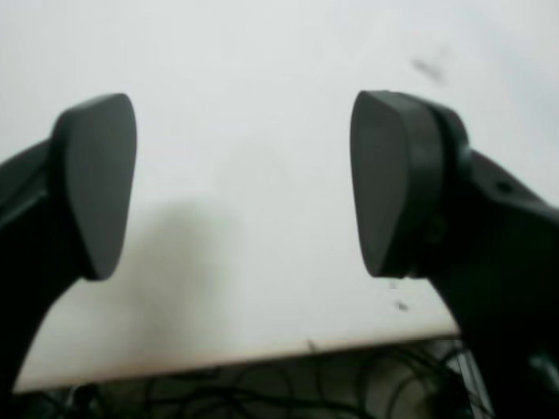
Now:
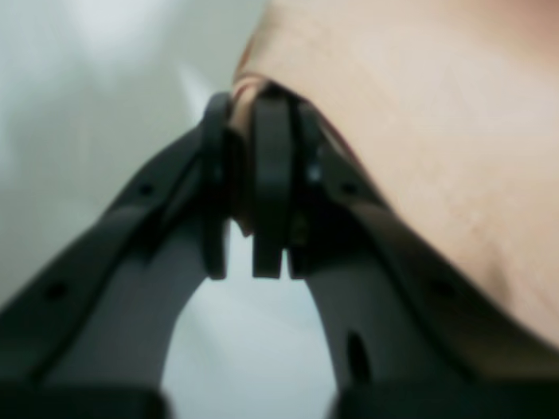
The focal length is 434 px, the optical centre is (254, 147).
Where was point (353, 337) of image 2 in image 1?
on the gripper
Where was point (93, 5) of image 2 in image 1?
out of view
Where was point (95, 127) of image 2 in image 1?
out of view
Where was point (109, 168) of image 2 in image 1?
out of view
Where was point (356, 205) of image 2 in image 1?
on the gripper
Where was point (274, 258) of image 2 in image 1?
on the gripper
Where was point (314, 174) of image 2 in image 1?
on the gripper
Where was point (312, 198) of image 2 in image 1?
on the gripper
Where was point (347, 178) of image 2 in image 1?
on the gripper
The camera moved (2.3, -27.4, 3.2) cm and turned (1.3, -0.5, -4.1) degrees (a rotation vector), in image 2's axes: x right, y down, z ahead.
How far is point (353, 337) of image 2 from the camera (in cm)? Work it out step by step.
Match in image 1: it moves with the camera, so can't triangulate
Depth by eye ≈ 8.1 cm
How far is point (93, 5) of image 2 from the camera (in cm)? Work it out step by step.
Match in image 1: out of view, so can't triangulate
Depth by eye ≈ 24.4 cm
